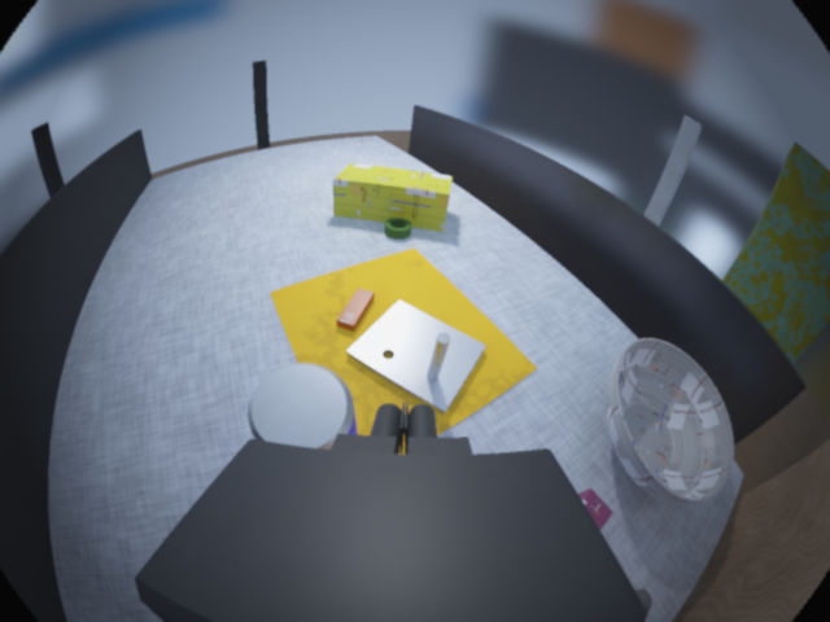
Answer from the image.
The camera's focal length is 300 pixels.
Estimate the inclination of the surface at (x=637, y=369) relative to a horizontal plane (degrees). 48
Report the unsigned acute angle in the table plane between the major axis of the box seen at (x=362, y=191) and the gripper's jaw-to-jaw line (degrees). 7
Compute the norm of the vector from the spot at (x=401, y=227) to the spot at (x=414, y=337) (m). 0.267
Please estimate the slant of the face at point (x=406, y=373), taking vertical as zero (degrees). 90
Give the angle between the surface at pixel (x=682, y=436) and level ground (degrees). 34
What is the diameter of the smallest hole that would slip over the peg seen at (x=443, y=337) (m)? 0.013
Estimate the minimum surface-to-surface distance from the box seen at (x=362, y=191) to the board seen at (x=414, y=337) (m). 0.215
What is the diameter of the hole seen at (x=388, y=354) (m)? 0.014
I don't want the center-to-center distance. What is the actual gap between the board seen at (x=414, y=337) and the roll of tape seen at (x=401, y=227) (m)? 0.165
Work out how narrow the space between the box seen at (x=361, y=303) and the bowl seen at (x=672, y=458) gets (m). 0.297
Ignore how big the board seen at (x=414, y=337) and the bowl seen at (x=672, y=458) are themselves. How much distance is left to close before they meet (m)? 0.153
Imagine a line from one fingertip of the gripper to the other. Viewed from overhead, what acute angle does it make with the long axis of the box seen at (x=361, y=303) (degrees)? 74
